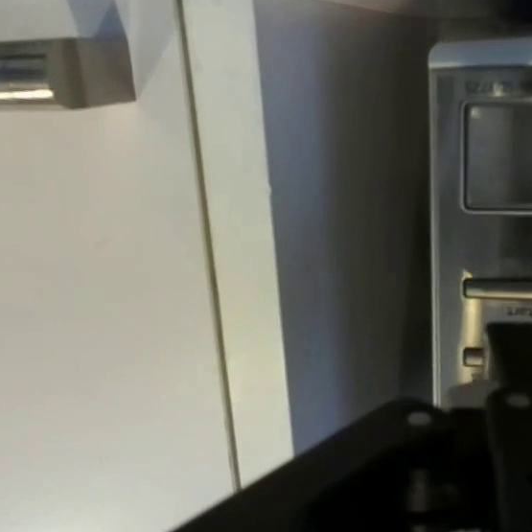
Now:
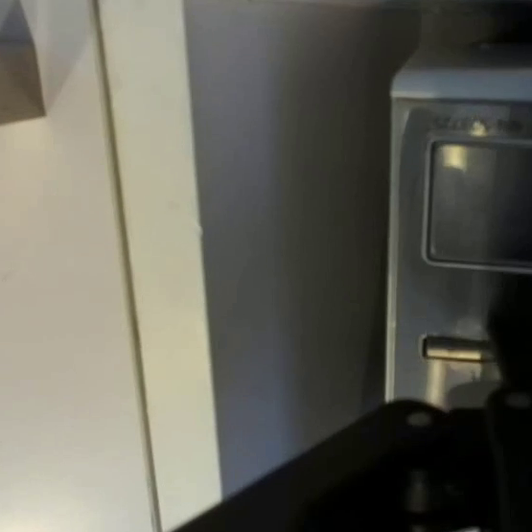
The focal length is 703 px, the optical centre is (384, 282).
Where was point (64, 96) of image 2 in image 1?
[152, 83]
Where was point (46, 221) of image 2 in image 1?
[137, 192]
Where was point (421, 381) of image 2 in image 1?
[462, 321]
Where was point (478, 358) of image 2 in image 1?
[512, 297]
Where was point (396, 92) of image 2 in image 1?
[432, 63]
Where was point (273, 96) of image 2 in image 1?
[323, 80]
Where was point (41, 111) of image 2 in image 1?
[132, 96]
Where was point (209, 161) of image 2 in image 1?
[274, 132]
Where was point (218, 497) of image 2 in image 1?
[286, 432]
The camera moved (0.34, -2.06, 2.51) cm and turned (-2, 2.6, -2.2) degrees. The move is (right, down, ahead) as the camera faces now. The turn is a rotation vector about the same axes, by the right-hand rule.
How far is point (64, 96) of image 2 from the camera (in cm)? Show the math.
In image 1: (152, 83)
Lens distortion: small
Corrected for the turn = (152, 83) rotated by (2, -2.6, 2.2) degrees = (122, 43)
Disparity in x = 122 - 64 = 58 px
Pixels from centre = 122 - 384 = -262 px
Depth = (focal length * move right - pixels from centre * move ahead) / disparity = (703 * 0.34 - (-262) * 2.51) / 58 = (239.02 - (-657.62)) / 58 = 896.64 / 58 = 15.5 cm
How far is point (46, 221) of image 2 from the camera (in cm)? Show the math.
In image 1: (137, 192)
Lens distortion: small
Corrected for the turn = (137, 192) rotated by (2, -2.6, 2.2) degrees = (103, 155)
Disparity in y = 155 - 221 = -66 px
Pixels from centre = 155 - 282 = -127 px
Depth = (focal length * move down - pixels from centre * move ahead) / disparity = (703 * (-2.06) - (-127) * 2.51) / (-66) = (-1448.18 - (-318.77)) / (-66) = -1129.41 / (-66) = 17.1 cm
